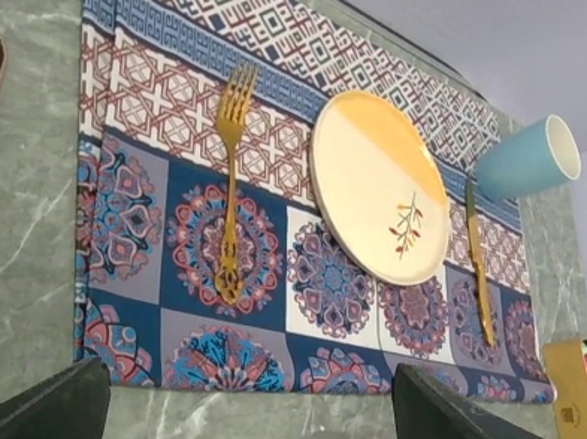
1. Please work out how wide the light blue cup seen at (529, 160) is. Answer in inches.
3.0
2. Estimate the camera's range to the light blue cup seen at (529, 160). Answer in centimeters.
68.6
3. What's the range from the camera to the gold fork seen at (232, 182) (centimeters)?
47.4
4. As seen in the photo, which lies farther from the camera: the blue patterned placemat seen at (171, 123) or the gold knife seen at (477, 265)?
gold knife
